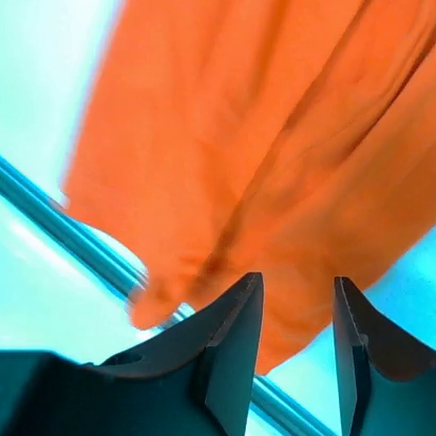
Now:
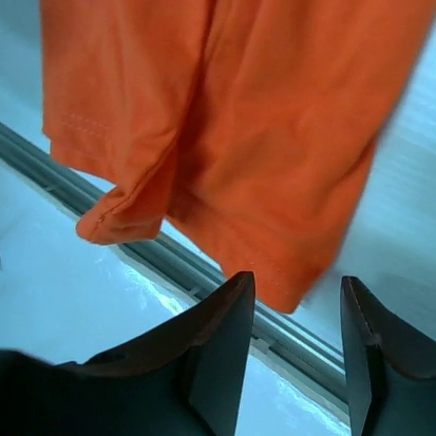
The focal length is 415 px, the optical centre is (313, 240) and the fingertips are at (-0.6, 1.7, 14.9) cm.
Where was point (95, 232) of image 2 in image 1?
[144, 319]
